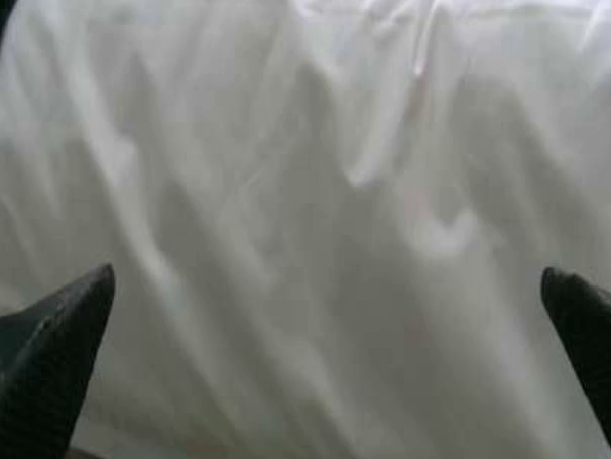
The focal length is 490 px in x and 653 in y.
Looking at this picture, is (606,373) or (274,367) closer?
(606,373)

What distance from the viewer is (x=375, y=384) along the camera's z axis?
0.878ft

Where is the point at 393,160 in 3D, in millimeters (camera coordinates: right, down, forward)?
(45, -26, 255)

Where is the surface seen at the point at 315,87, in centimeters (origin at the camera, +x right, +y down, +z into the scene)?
(0.4, -5.5, 25.8)

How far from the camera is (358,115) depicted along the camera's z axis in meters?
0.26

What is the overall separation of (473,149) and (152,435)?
0.840 ft

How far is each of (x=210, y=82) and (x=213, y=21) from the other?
0.02 metres

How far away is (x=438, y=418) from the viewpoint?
26.3 cm

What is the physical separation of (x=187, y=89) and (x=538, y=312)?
20.4cm

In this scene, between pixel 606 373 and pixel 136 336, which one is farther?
pixel 136 336

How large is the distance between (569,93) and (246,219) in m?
0.17

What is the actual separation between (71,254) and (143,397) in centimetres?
8.5

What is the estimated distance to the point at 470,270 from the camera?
0.826 feet

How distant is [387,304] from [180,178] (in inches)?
4.94

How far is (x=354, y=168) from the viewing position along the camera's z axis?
0.26 metres

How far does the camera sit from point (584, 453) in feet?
0.82

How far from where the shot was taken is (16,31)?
29.5 centimetres

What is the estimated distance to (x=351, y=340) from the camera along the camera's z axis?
0.27m

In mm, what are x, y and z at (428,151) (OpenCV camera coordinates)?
(62, -29, 253)

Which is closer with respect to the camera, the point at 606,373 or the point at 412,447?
the point at 606,373

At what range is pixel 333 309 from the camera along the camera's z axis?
26.6cm
